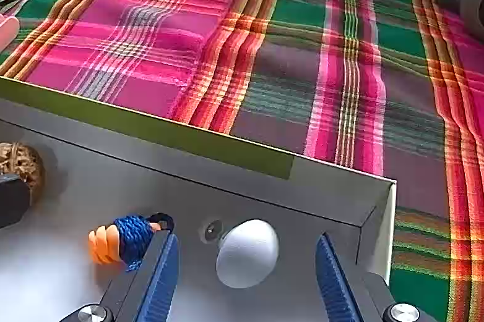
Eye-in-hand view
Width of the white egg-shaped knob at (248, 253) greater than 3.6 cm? nope
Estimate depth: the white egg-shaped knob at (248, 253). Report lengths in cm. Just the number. 12.0
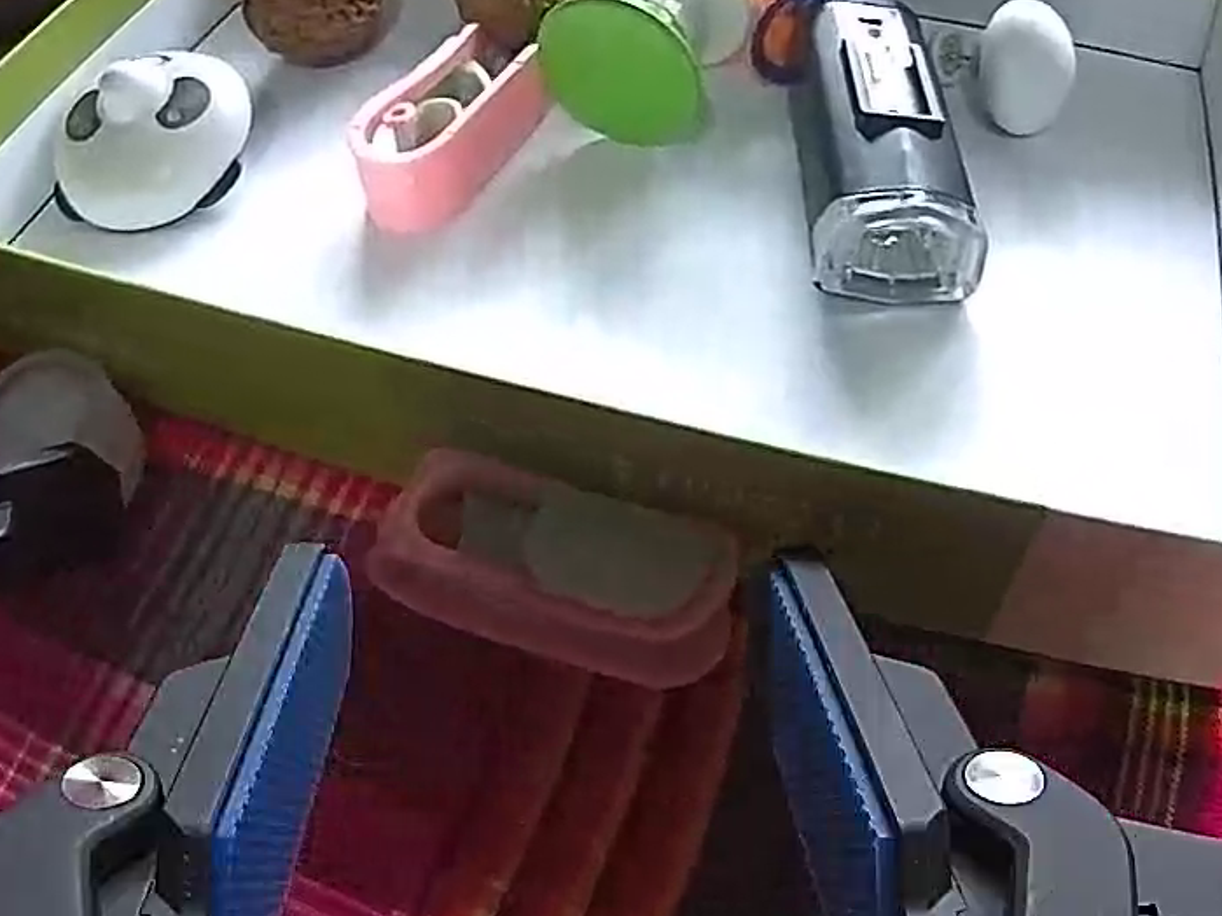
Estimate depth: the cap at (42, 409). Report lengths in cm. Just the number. 16.1
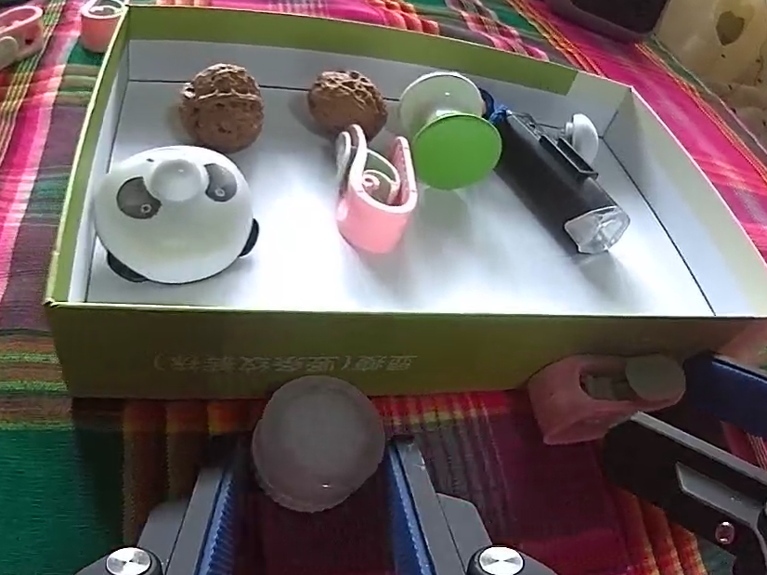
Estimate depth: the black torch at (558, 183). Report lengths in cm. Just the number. 19.5
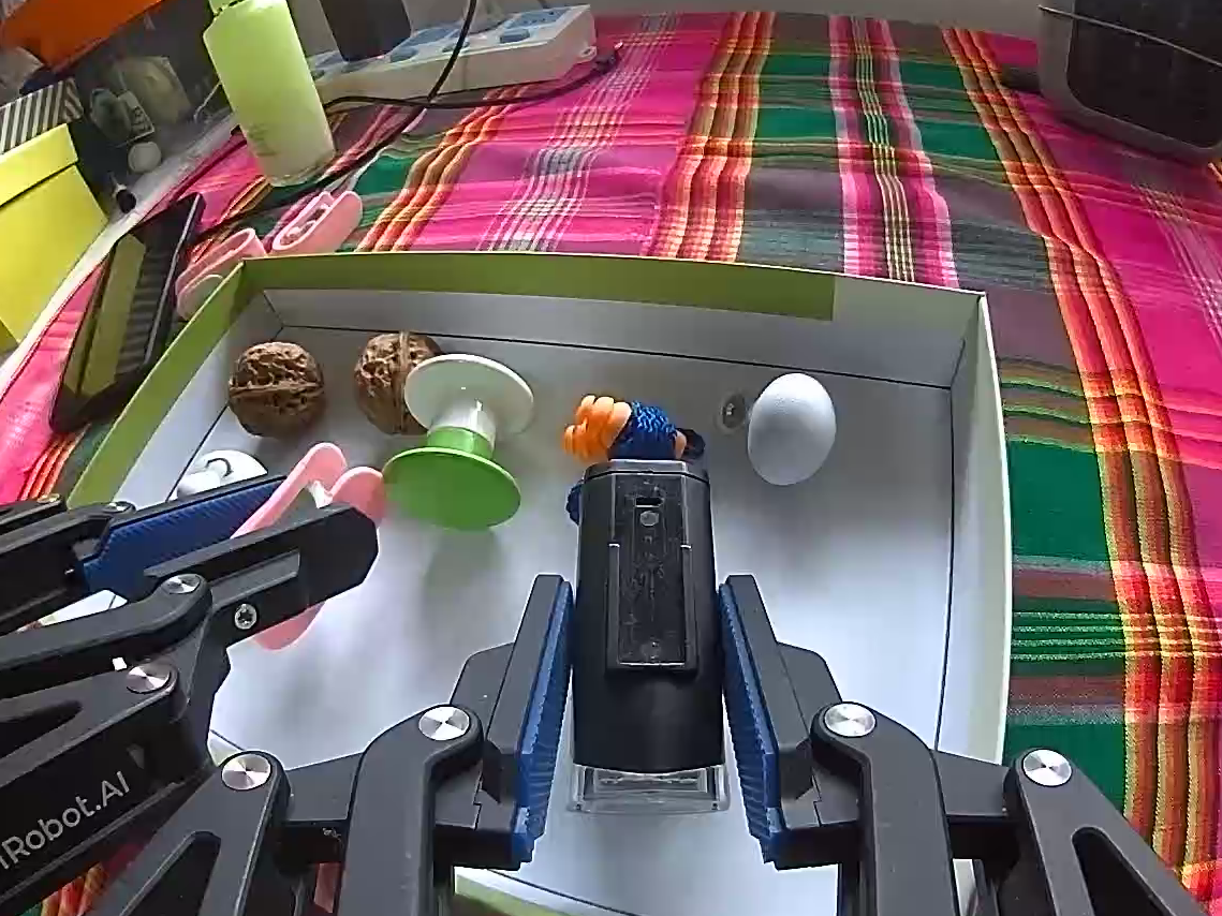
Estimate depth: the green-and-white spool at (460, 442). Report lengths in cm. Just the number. 14.7
